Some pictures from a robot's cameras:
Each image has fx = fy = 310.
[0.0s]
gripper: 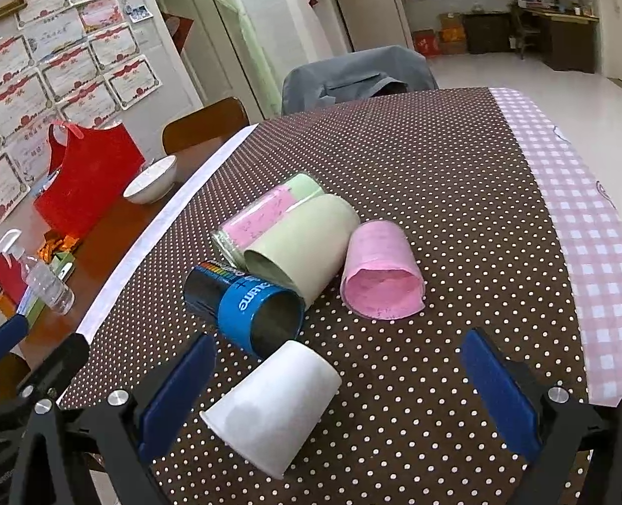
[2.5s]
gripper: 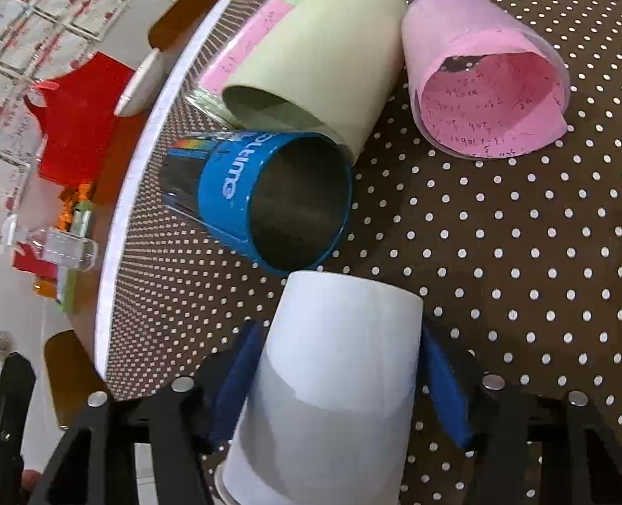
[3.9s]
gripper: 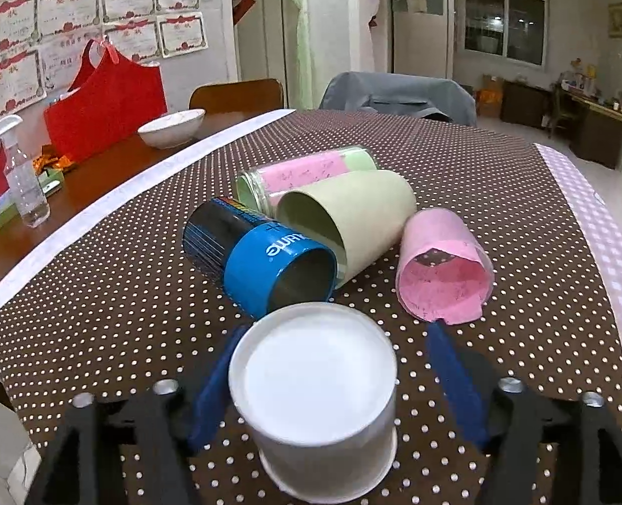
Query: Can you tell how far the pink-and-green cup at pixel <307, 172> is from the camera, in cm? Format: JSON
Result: {"estimate_cm": 27.7}
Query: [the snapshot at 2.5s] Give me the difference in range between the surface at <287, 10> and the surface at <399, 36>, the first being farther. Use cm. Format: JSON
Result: {"estimate_cm": 3.5}
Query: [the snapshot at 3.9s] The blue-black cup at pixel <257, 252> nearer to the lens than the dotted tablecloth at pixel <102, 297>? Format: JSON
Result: {"estimate": true}
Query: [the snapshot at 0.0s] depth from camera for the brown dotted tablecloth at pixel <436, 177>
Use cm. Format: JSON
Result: {"estimate_cm": 37.8}
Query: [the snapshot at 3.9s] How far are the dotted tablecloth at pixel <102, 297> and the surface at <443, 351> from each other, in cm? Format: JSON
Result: {"estimate_cm": 29.4}
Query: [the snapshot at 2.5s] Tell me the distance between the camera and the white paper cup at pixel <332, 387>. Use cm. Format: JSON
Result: {"estimate_cm": 8.6}
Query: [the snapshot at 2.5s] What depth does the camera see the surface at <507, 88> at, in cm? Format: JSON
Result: {"estimate_cm": 11.2}
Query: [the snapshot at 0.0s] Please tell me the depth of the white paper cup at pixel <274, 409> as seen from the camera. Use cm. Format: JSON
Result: {"estimate_cm": 17.6}
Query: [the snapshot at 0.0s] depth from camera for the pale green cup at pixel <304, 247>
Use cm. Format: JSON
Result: {"estimate_cm": 26.8}
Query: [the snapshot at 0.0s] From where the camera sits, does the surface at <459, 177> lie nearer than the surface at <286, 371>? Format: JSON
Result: {"estimate": false}
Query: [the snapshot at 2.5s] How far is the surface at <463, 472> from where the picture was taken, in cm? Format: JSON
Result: {"estimate_cm": 9.6}
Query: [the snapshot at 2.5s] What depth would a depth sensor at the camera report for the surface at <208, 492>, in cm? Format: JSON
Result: {"estimate_cm": 4.7}
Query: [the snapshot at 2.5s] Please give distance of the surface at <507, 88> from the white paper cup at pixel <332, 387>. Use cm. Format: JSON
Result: {"estimate_cm": 15.2}
